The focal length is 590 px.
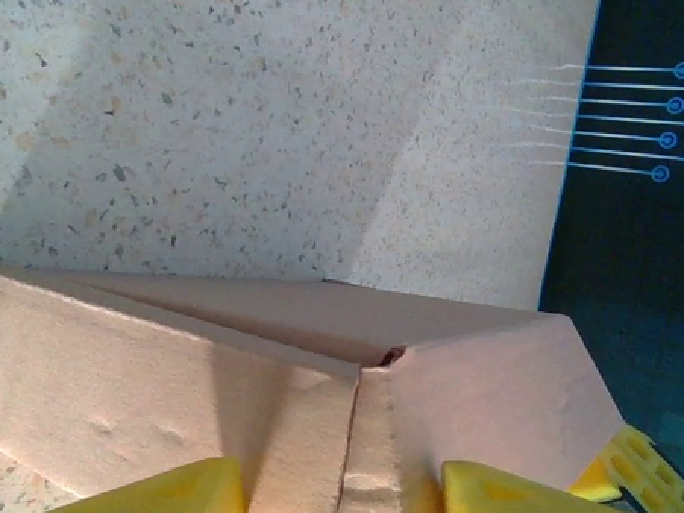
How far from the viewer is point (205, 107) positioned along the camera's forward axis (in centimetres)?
18.3

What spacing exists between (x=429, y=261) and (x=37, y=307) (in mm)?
273

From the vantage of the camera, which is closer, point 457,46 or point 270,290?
point 270,290

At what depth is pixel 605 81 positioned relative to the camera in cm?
68.1

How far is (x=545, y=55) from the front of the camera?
501 mm

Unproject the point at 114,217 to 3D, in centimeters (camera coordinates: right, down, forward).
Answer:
(-6.3, -1.1, 16.2)

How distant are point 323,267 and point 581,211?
52.5cm

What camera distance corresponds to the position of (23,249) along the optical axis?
0.460 feet

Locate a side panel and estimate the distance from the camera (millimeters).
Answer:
[131,387], 109 millimeters

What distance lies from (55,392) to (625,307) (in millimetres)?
672

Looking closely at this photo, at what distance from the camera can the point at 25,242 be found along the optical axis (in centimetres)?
14.0

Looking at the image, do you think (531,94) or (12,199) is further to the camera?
(531,94)

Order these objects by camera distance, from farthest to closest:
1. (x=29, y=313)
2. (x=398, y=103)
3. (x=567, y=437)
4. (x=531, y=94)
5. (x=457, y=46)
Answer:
(x=531, y=94), (x=457, y=46), (x=398, y=103), (x=567, y=437), (x=29, y=313)

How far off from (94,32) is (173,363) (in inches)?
3.62

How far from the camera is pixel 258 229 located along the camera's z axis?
0.216 m

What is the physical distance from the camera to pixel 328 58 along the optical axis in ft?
0.767

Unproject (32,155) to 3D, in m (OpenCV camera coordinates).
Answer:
(-0.073, -0.024, 0.138)

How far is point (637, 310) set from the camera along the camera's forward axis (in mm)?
667
